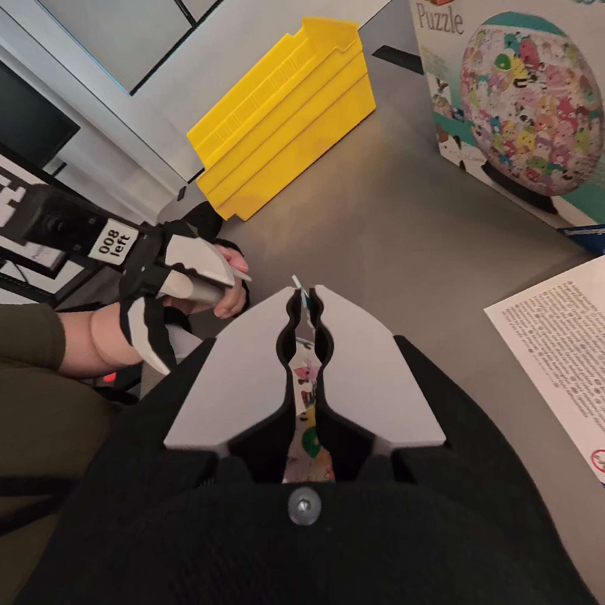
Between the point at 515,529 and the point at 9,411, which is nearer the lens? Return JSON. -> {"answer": "point at 515,529"}
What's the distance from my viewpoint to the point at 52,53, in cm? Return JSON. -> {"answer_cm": 200.0}
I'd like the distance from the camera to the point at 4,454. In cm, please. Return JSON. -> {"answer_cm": 28.1}
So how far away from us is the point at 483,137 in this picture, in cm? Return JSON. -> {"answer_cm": 23.4}
